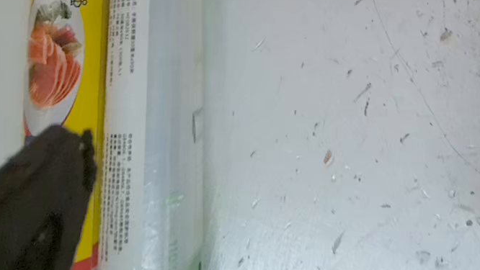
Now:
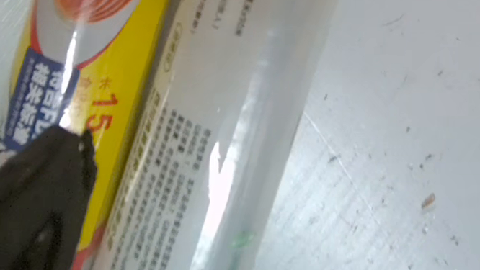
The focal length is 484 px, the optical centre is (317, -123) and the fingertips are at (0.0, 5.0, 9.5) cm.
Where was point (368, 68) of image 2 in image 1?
[255, 83]
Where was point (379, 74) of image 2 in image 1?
[263, 84]
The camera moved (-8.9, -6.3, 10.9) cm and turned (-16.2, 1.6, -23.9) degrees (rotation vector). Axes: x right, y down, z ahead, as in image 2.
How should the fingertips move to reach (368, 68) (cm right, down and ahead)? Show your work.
Same point in image 1: (255, 83)
Lens distortion: small
Without the rotation = (255, 83) rotated by (16.2, -1.6, 23.9) degrees = (200, -102)
Parallax in y = -102 - 68 = -170 px
Pixels from centre = -102 - (-123) = 21 px
Depth = (focal length * move down - pixels from centre * move ahead) / parallax = (484 * (-6.3) - 21 * 10.9) / (-170) = (-3049.2 - 228.9) / (-170) = -3278.1 / (-170) = 19.3 cm
Right of the camera ~ 2.0 cm
Down from the camera ~ 7.1 cm
From the fingertips = (right, down, depth) - fingertips = (2.0, 7.1, 19.3) - (0.0, 5.0, 9.5) = (2.0, 2.1, 9.8) cm
Between the fingers? no
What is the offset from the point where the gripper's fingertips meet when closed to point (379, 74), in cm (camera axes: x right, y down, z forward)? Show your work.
Same point in image 1: (263, 84)
Lens distortion: small
Without the rotation = (263, 84) rotated by (16.2, -1.6, 23.9) degrees = (206, -99)
Parallax in x = 206 - 379 = -173 px
Pixels from centre = 206 - 317 = -111 px
Depth = (focal length * move right - pixels from centre * move ahead) / parallax = (484 * (-8.9) - (-111) * 10.9) / (-173) = (-4307.6 - (-1209.9)) / (-173) = -3097.7 / (-173) = 17.9 cm
Right of the camera ~ 2.3 cm
Down from the camera ~ 6.9 cm
From the fingertips = (right, down, depth) - fingertips = (2.3, 6.9, 17.9) - (0.0, 5.0, 9.5) = (2.3, 1.9, 8.4) cm
Between the fingers? no
